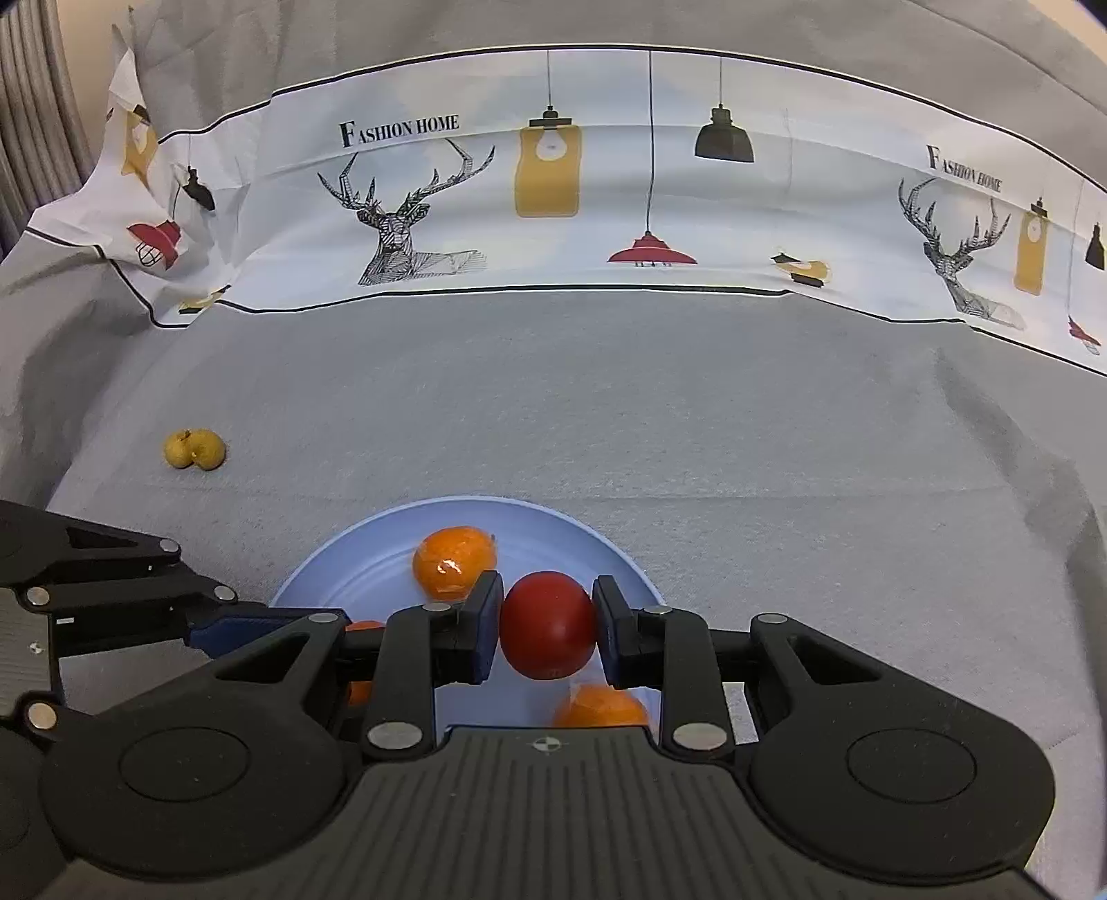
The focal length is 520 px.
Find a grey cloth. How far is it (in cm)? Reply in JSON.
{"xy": [901, 489], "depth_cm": 27.8}
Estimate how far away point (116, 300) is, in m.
0.36
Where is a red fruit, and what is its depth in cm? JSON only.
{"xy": [547, 620], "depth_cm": 12.6}
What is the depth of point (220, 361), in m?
0.39
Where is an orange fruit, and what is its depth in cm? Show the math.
Location: (451, 557)
Endpoints: (423, 589), (481, 531)
Span in the image = √((481 - 423)² + (589 - 531)²) = 82 px
True span ≈ 4.0 cm
Distance from the camera = focal length × true span / span in the image = 520 × 4.0 / 82 = 25.4 cm
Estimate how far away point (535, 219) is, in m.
0.47
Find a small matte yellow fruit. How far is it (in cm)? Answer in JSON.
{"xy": [174, 448], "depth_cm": 30.1}
